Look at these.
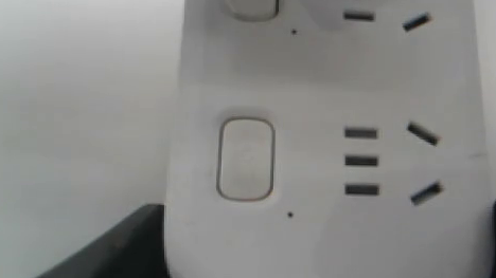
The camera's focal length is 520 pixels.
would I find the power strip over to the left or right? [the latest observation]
Right.
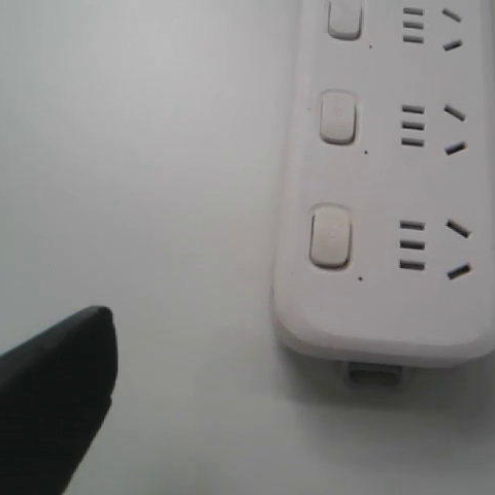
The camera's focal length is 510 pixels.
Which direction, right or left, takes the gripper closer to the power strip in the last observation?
Right.
